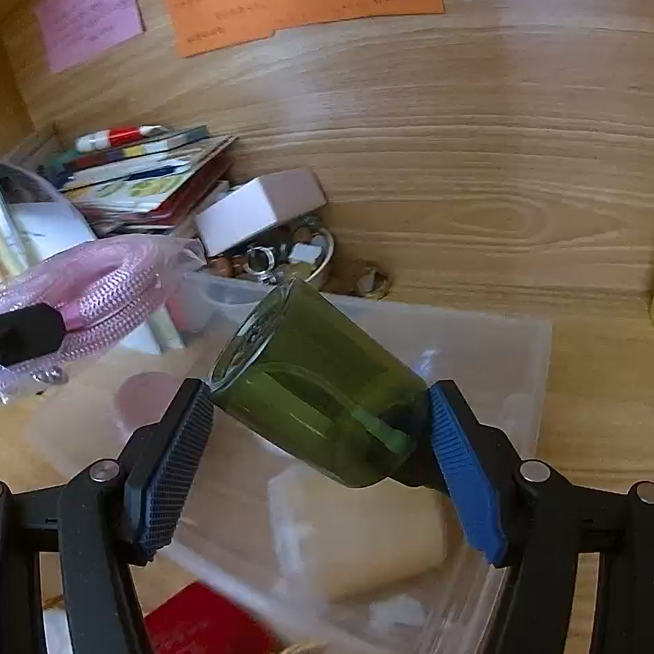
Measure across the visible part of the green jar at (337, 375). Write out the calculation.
True size ≈ 3.6 cm
Opposite edges: (281, 447), (369, 336)
Size in pixels = √((369 - 281)² + (447 - 336)²) = 142 px
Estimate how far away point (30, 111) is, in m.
0.391
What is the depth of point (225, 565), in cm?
18.9
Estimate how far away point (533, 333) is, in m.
0.182
